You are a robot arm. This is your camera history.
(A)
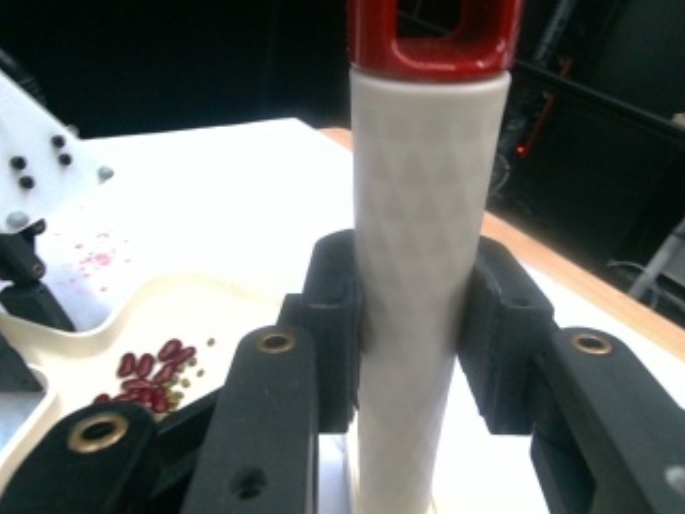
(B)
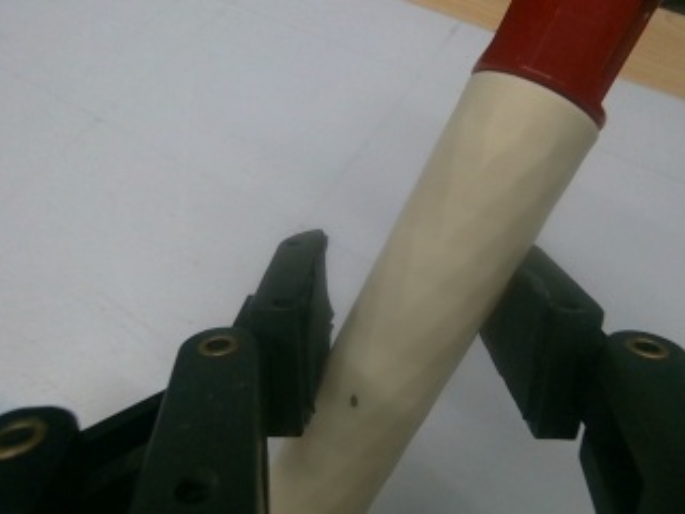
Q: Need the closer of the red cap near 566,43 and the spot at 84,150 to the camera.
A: The red cap near 566,43
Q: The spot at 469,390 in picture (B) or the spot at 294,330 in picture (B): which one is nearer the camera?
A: The spot at 294,330 in picture (B)
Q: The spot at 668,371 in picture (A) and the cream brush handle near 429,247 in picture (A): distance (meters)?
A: 0.397 meters
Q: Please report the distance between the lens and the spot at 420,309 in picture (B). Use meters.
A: 0.083 meters
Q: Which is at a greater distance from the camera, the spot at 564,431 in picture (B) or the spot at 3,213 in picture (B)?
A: The spot at 3,213 in picture (B)
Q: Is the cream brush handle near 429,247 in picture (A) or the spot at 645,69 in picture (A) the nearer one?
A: The cream brush handle near 429,247 in picture (A)
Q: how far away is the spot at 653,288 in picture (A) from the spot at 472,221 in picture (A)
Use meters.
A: 1.670 meters
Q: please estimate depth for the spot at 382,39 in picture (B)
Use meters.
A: 0.251 meters
